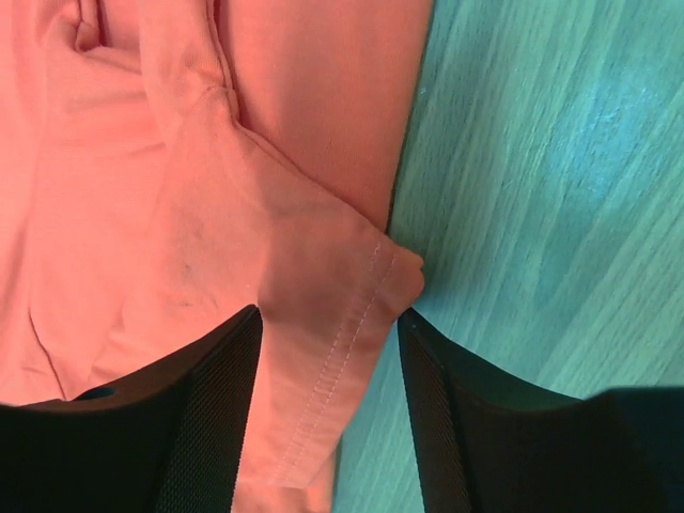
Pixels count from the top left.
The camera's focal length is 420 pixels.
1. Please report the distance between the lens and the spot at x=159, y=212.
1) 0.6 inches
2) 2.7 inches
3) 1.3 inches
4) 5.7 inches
4)
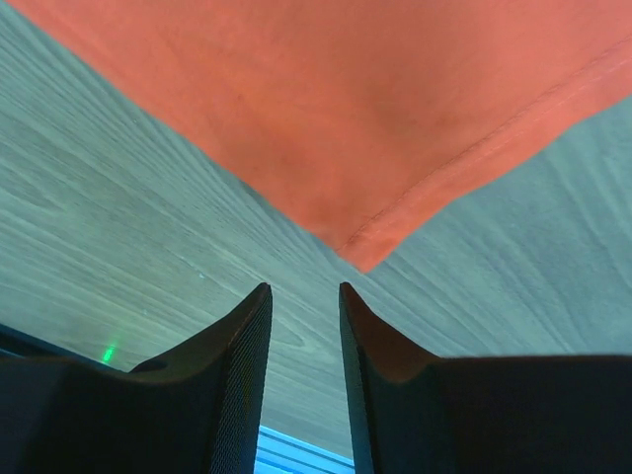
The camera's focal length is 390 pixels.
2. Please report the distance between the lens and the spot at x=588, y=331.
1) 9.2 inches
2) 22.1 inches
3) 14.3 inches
1)
